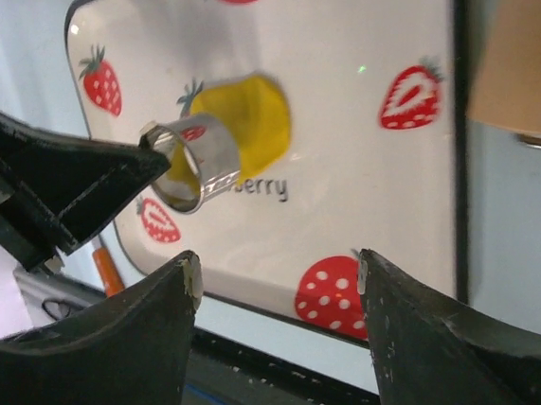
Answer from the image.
> i need the depth for pixel (156, 244)
In cm, please.
42.5
> What depth would a depth sensor at the camera report for pixel (359, 178), in cm?
24.7
> Compute the norm of the vector from pixel (280, 236) to pixel (359, 178). In cm, please.
8.5
> Which is closer: pixel (263, 228), pixel (114, 114)?
pixel (263, 228)
> In the actual world, pixel (114, 114) is how far from pixel (310, 203), in cm?
23.2
> Between pixel (156, 244) and pixel (398, 156), what's the distance, in cm?
28.3
